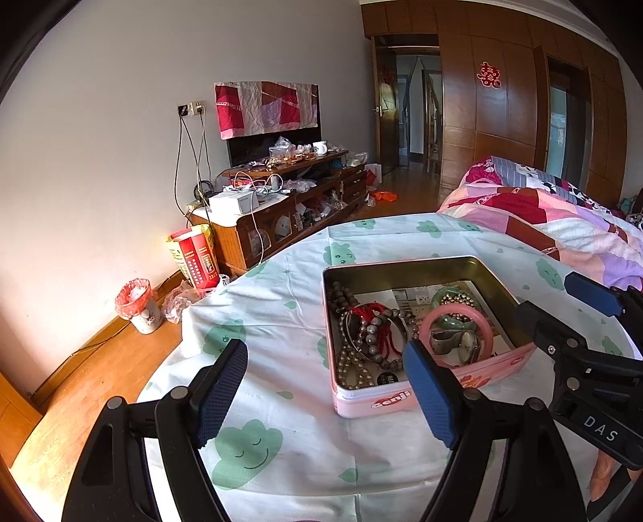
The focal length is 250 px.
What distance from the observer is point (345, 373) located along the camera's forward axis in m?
0.203

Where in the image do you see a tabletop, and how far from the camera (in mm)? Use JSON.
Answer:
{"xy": [281, 454], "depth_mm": 142}

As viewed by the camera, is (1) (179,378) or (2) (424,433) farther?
(1) (179,378)

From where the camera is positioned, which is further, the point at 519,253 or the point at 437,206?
the point at 437,206

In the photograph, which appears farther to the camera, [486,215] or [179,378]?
[486,215]

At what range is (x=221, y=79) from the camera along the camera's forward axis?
107.1 centimetres

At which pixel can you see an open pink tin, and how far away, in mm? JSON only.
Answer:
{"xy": [361, 405], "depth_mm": 160}

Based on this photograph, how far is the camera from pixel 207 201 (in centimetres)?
119.7

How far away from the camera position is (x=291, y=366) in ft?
0.699

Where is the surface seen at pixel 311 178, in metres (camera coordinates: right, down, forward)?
(-0.090, -0.706, 1.673)

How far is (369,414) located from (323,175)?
176.6 cm

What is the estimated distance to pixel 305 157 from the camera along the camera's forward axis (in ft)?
4.484

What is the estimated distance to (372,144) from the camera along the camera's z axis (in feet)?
9.110

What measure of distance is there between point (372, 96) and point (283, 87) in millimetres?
1753

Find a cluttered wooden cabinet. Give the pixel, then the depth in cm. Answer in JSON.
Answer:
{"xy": [282, 204], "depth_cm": 129.6}

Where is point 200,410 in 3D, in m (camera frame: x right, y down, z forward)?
(-0.039, 0.043, 0.063)

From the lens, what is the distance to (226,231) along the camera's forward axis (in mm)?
1167

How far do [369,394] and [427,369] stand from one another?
80 millimetres

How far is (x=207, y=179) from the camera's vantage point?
4.270 ft

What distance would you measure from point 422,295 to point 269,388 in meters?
0.203
